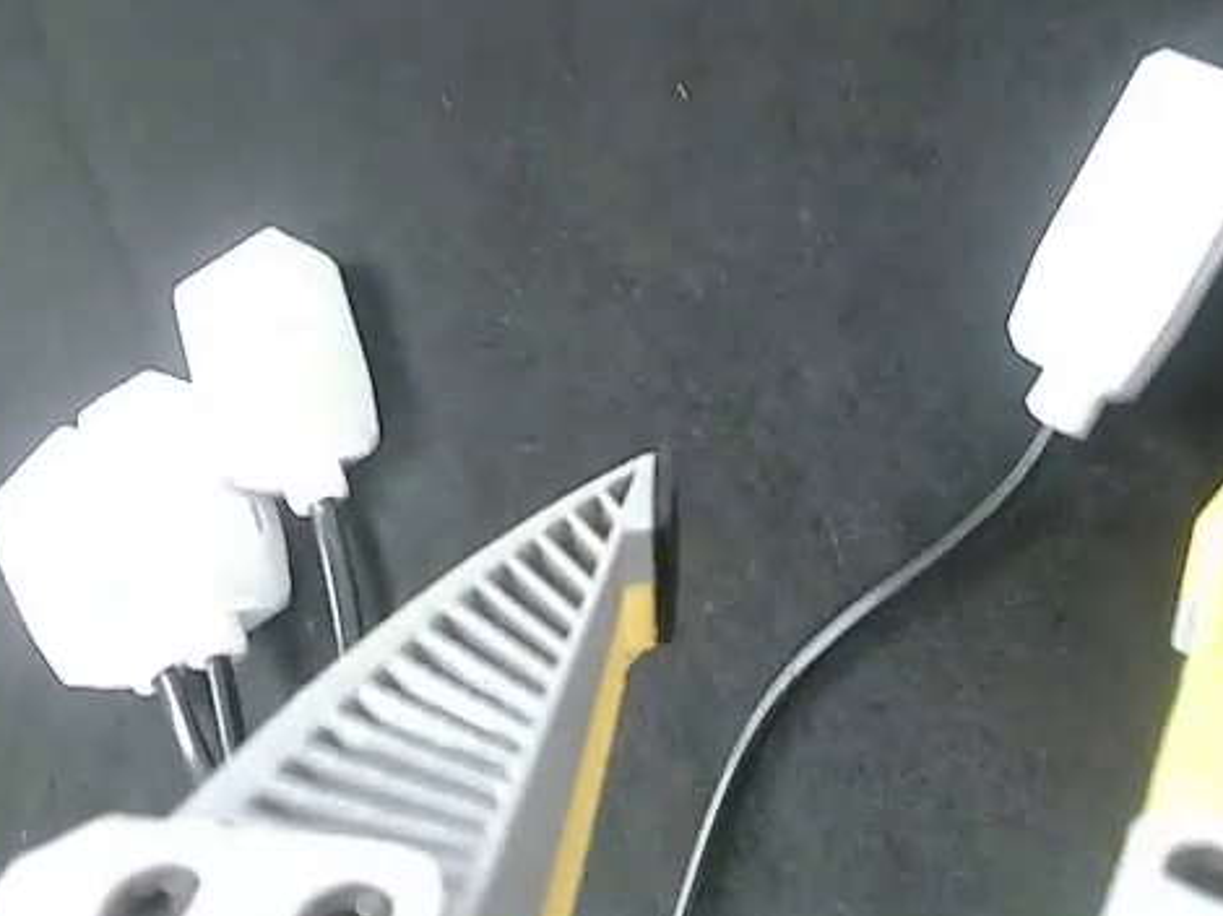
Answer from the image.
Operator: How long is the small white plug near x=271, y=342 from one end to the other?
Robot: approximately 2.2 inches
